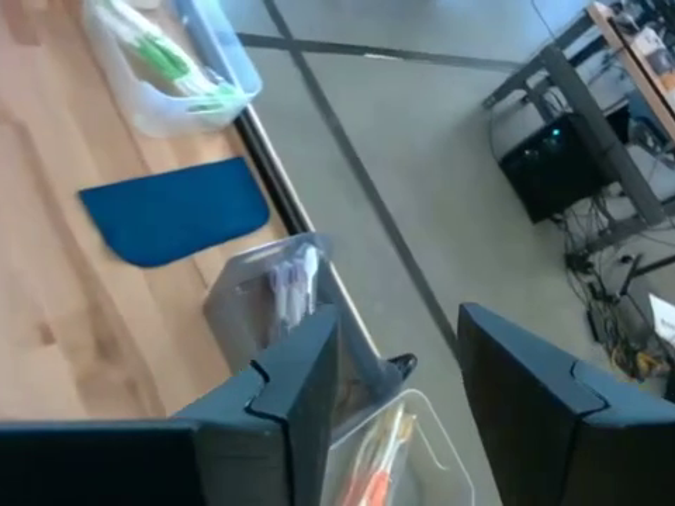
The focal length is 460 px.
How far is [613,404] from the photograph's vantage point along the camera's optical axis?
61 mm

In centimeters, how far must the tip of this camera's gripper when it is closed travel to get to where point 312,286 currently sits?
38.9

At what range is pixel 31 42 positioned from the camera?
0.508 metres

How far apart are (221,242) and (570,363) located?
1.602 ft

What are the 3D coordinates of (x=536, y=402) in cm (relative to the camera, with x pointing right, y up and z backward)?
(3.1, -2.4, -7.0)

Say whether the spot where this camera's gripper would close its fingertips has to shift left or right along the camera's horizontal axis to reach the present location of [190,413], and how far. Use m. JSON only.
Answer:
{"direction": "left", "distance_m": 0.037}

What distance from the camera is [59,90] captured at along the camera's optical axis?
502 mm

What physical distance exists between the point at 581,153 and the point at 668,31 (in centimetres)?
114.6

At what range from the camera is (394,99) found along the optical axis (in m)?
2.398

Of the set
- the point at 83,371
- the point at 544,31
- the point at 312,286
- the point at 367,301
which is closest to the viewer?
the point at 83,371

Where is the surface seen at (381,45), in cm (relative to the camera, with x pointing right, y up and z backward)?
(25.1, 116.7, -255.2)

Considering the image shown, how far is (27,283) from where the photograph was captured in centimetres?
41.2

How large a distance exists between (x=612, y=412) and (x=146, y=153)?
54.8 cm

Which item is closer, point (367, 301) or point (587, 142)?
point (367, 301)

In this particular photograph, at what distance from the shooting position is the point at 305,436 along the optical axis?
69 millimetres

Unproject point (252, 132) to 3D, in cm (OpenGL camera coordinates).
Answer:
(-11.1, 15.8, -61.0)

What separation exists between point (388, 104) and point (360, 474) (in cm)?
216.2

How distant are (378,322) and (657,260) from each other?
227.6 centimetres

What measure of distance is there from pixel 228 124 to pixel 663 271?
359.4cm

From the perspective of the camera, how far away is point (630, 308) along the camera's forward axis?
2.766 m

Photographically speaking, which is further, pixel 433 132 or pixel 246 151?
pixel 433 132

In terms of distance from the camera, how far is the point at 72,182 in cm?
46.9

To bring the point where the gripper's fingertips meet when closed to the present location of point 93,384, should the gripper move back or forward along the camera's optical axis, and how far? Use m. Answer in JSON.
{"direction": "forward", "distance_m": 0.298}

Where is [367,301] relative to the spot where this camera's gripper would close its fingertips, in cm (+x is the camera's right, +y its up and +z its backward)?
(9.7, -16.3, -160.7)

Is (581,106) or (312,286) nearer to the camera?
(312,286)

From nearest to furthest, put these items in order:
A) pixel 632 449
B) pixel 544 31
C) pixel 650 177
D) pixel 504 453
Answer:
pixel 632 449
pixel 504 453
pixel 650 177
pixel 544 31

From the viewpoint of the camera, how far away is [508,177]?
8.856ft
